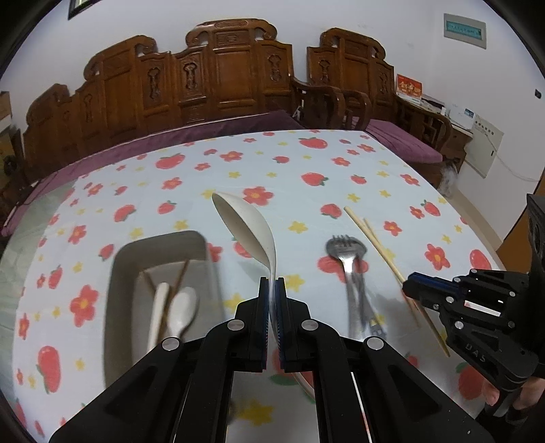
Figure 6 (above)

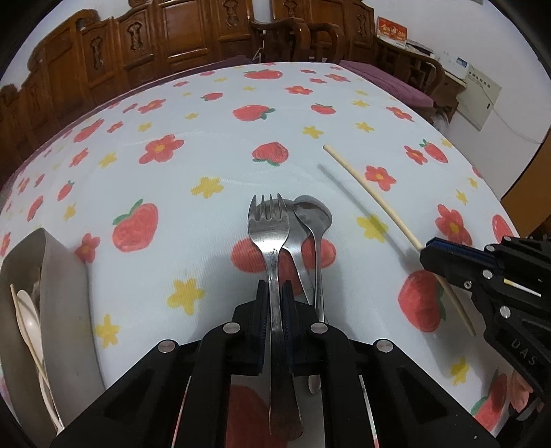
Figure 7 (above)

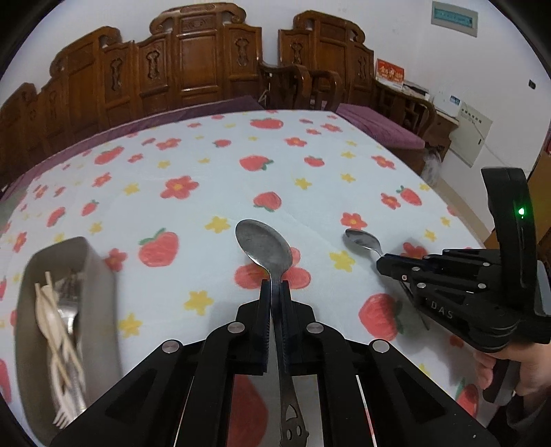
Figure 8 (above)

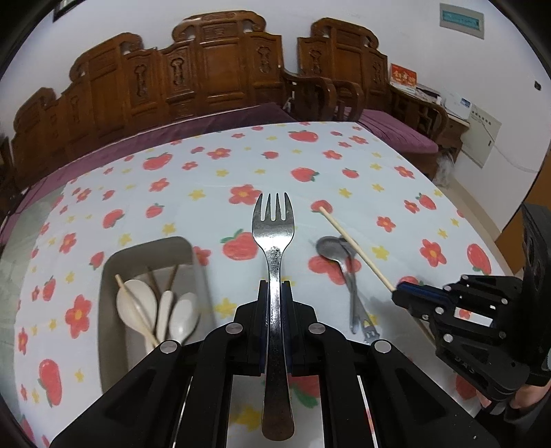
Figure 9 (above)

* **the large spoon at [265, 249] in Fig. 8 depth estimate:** 0.146m
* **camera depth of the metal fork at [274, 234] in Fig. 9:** 0.149m
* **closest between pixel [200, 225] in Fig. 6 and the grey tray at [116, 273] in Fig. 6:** the grey tray at [116, 273] in Fig. 6
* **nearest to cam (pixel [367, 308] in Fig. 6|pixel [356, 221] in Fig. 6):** pixel [367, 308] in Fig. 6
